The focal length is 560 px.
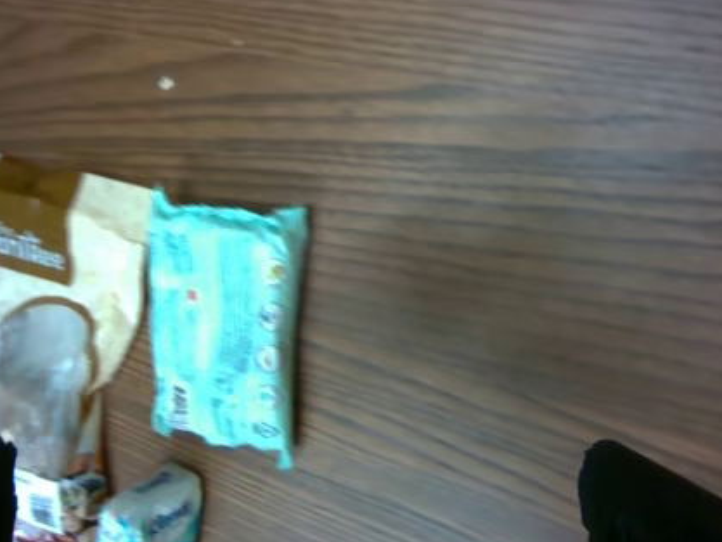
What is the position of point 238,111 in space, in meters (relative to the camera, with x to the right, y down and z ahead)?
(-0.059, -0.076, 0.263)

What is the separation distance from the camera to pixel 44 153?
0.971 ft

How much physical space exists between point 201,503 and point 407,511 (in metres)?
0.113

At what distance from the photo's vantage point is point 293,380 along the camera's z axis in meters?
0.268

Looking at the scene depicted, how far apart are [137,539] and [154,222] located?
0.146 m

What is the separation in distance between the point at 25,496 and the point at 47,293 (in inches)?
4.42

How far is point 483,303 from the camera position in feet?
0.805

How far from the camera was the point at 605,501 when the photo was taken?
92mm

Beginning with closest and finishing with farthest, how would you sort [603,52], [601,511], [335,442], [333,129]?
[601,511]
[603,52]
[333,129]
[335,442]

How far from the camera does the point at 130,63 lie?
275mm

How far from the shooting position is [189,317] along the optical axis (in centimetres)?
26.0

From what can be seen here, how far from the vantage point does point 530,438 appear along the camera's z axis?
9.77 inches

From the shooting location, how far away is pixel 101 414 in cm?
31.1

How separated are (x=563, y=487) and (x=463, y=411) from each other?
0.051 metres

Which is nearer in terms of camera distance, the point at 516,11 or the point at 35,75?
the point at 516,11

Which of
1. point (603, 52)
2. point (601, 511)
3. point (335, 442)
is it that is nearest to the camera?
point (601, 511)

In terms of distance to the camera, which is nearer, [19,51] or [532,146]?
[532,146]

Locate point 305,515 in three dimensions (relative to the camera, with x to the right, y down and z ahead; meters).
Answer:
(-0.028, 0.123, 0.283)

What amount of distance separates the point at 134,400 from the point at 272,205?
0.139 m

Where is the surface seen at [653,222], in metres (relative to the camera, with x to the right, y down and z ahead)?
(0.112, -0.019, 0.225)

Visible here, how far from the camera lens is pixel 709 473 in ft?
0.761

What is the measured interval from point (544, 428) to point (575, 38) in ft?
0.520

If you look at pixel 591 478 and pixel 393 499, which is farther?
pixel 393 499
